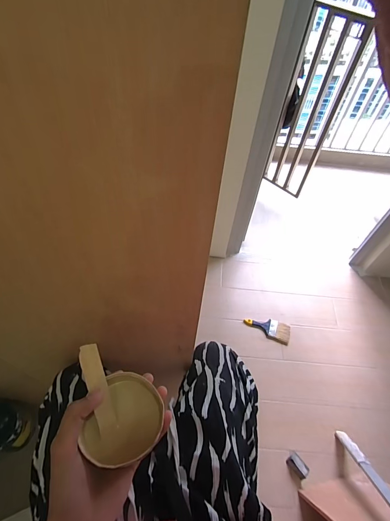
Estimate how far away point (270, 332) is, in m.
1.558
